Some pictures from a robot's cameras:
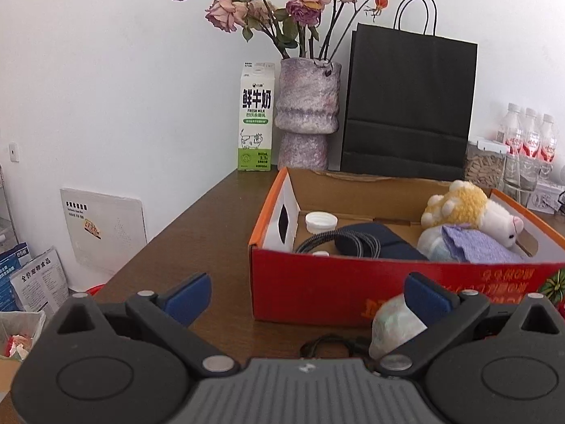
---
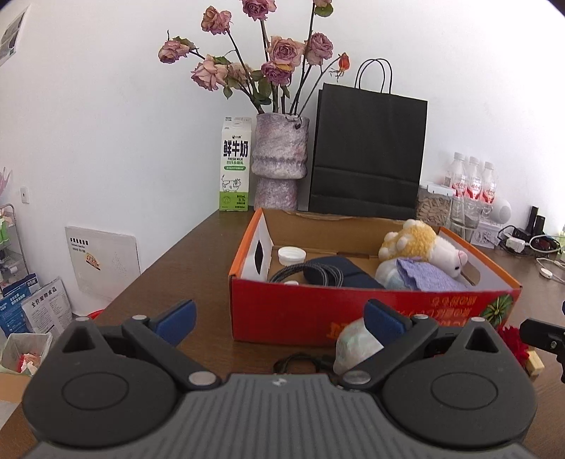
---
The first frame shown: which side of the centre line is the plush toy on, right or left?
right
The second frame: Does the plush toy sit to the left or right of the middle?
right
